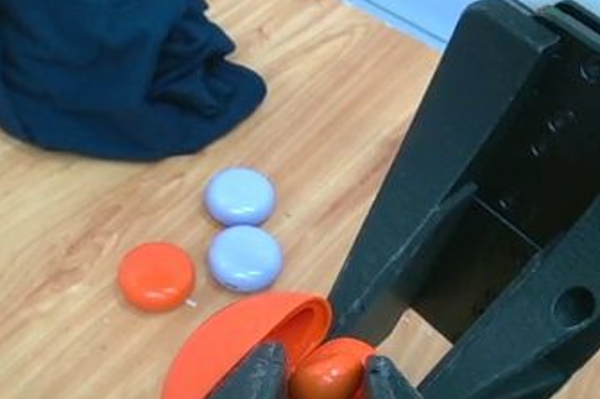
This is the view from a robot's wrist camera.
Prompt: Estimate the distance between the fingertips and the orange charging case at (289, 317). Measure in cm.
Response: 1.2 cm

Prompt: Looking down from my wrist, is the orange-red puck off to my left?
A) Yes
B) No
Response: A

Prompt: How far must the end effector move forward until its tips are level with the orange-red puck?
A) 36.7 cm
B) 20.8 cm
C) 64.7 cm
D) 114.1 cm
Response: B

